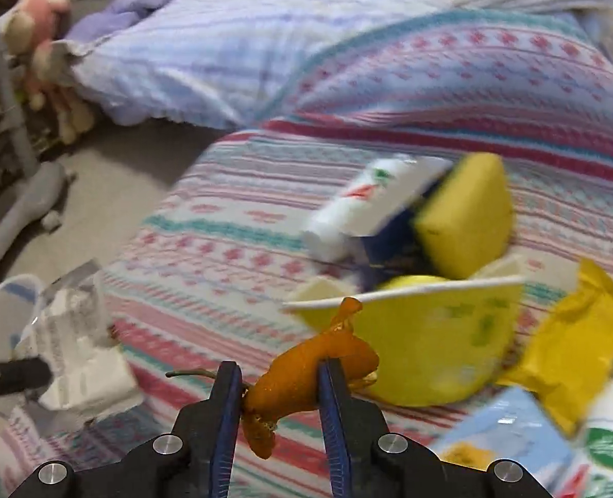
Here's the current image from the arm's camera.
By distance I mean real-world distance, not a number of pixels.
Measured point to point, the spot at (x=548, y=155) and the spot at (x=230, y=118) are 49.0 centimeters apart.
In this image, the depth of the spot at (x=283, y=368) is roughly 11.3 centimeters.
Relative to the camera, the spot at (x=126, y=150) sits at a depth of 131.4 centimeters.
